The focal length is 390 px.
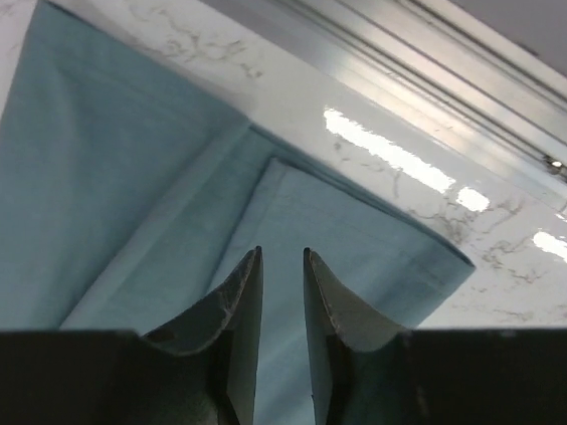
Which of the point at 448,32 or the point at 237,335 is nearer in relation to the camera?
the point at 237,335

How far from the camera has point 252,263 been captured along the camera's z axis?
5.08 inches

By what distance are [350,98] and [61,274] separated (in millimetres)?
200

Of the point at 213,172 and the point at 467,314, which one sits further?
the point at 467,314

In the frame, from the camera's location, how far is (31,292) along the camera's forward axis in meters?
0.245

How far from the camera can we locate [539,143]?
9.07 inches

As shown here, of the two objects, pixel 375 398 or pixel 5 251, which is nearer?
pixel 375 398

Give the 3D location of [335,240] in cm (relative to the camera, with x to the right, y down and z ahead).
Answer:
(3.0, 1.6, 22.9)

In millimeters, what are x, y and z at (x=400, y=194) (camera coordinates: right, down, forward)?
(66, -10, 221)

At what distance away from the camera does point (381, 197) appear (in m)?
0.221

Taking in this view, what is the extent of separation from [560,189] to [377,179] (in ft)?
0.389

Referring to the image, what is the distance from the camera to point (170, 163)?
0.217 meters

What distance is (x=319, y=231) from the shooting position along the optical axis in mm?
227

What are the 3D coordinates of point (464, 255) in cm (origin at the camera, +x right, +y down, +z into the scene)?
(10.3, 2.4, 22.1)

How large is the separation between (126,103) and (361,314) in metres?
0.177

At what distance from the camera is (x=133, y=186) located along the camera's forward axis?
22.2cm

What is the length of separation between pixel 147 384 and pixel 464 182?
214 mm

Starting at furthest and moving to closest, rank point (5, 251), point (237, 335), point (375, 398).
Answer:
point (5, 251)
point (237, 335)
point (375, 398)

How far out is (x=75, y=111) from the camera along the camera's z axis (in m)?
0.209

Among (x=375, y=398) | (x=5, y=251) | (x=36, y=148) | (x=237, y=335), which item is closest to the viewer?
(x=375, y=398)

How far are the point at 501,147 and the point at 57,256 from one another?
0.274 metres

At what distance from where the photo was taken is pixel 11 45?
0.201 meters
